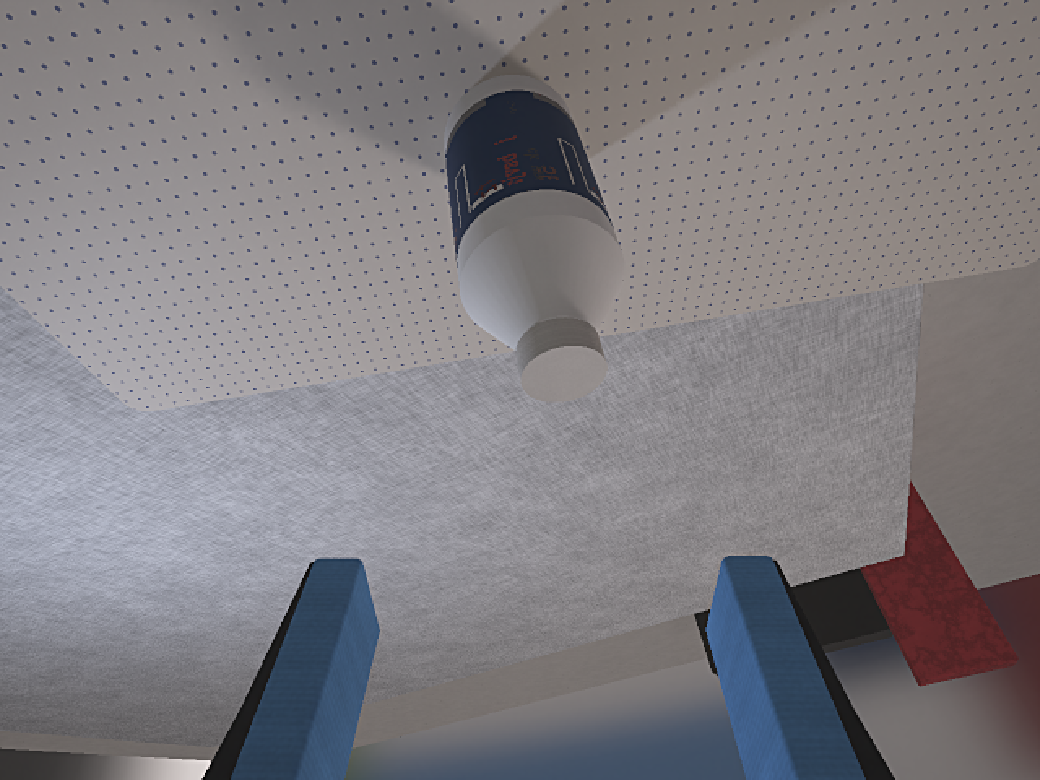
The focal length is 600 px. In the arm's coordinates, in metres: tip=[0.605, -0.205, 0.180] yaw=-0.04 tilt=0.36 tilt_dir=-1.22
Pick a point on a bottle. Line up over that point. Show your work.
Bottle: pixel (532, 233)
Where the gripper would land: (456, 52)
Offset right in the picture ≈ 0.017 m
Offset up in the picture ≈ -0.015 m
Picture right, in the arm's axes = (cos(yaw), sin(yaw)) = (cos(-0.04), sin(-0.04)) = (0.999, -0.040)
Picture up, in the arm's axes = (-sin(yaw), cos(yaw)) = (0.040, 0.999)
Move = offset right · picture right + offset up · picture up = 0.017 · (0.999, -0.040) + (-0.015) · (0.040, 0.999) = (0.016, -0.016) m
Target = tip + move = (0.605, -0.205) + (0.016, -0.016) = (0.621, -0.221) m
Distance to move = √(0.016² + (-0.016)²) = 0.023 m
Lined up to begin with (within 0.02 m)? 0.023 ≥ 0.02, so no
